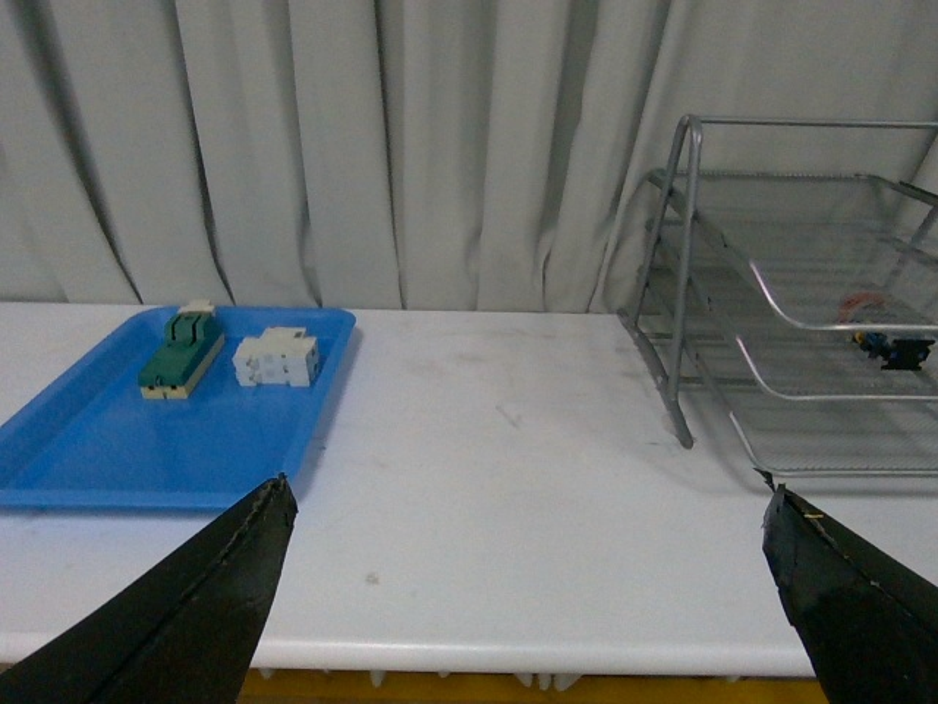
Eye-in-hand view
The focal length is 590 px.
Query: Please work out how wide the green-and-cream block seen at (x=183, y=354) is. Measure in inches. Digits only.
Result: 2.1
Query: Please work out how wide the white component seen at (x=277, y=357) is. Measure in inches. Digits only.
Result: 3.3
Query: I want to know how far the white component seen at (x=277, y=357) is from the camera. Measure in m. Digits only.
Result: 0.581
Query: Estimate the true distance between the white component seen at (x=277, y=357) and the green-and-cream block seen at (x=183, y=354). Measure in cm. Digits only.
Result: 10.0
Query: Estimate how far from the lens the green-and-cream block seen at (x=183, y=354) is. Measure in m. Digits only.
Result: 0.591
